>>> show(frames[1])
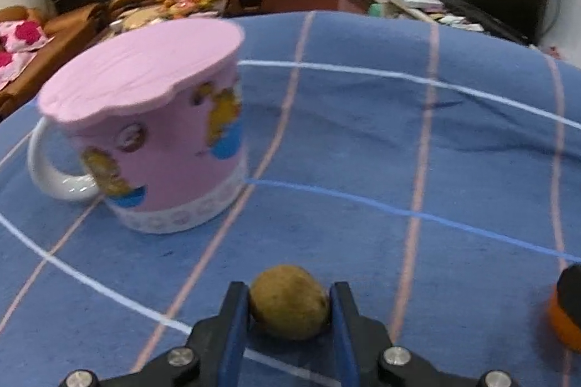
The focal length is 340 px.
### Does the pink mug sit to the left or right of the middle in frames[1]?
left

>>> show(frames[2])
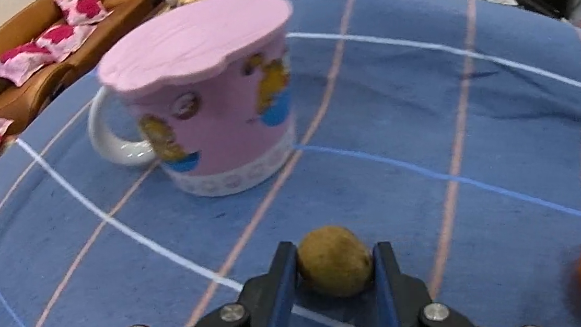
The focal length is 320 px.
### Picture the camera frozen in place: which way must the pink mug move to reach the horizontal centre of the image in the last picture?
right

